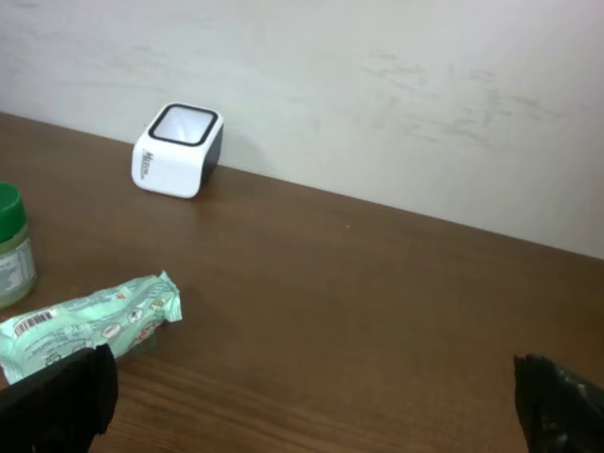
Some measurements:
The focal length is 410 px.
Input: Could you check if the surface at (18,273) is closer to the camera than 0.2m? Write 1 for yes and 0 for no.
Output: 0
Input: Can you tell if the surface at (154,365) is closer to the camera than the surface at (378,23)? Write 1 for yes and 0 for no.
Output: 1
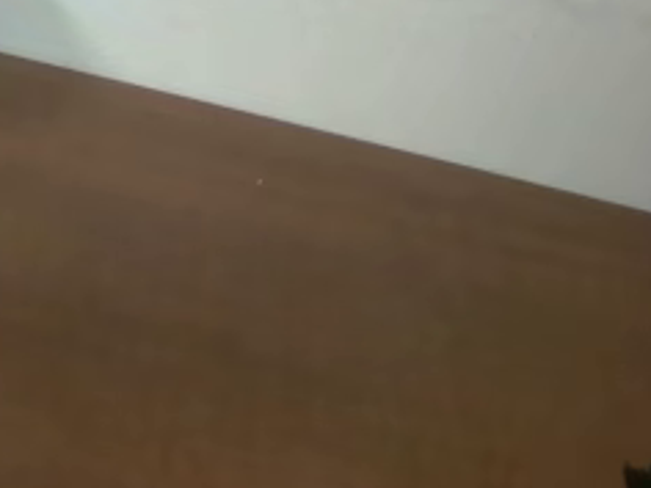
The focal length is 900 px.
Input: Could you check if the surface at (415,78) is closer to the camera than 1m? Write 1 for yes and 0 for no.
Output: 1
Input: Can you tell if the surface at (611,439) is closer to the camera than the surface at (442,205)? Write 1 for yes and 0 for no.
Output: 1
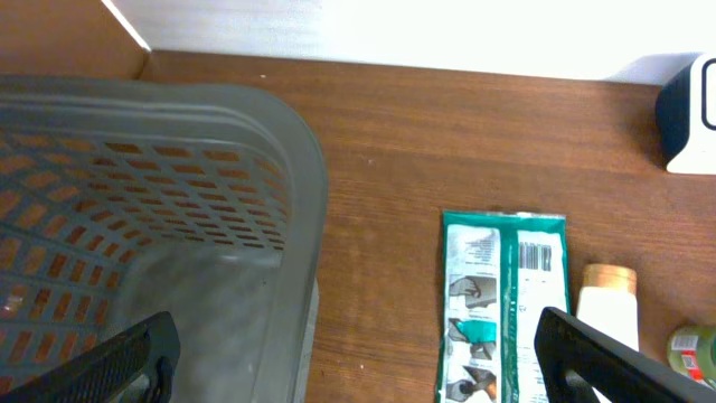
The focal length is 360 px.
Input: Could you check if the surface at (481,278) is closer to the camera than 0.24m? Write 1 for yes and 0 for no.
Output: 0
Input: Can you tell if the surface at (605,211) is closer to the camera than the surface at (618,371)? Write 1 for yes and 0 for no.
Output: 0
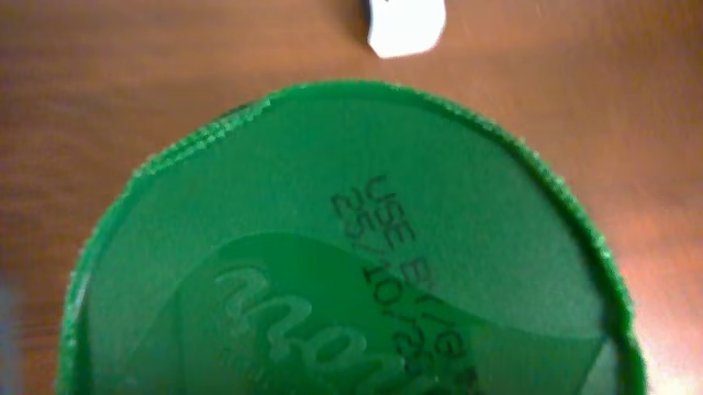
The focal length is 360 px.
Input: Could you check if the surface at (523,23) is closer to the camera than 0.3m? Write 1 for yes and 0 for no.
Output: 0
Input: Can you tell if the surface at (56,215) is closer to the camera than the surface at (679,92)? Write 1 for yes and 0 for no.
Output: 1
